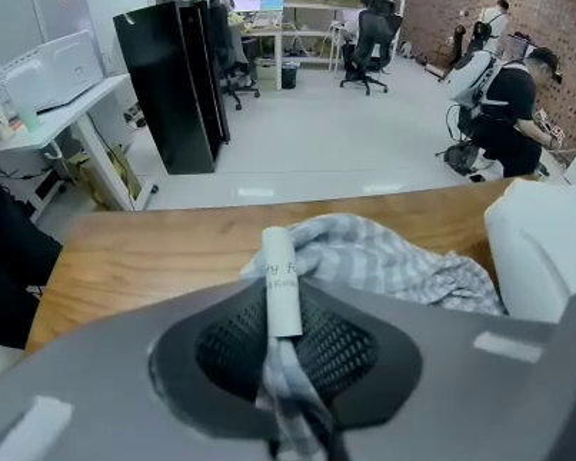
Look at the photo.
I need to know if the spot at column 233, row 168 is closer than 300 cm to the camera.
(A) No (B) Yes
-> B
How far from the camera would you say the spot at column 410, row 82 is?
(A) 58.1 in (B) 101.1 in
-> B
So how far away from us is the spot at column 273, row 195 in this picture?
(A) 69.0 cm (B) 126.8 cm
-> B
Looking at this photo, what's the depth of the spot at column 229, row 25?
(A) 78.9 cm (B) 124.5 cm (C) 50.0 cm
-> B
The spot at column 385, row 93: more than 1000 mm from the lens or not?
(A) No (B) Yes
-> B
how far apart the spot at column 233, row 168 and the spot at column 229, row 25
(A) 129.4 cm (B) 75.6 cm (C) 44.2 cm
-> A
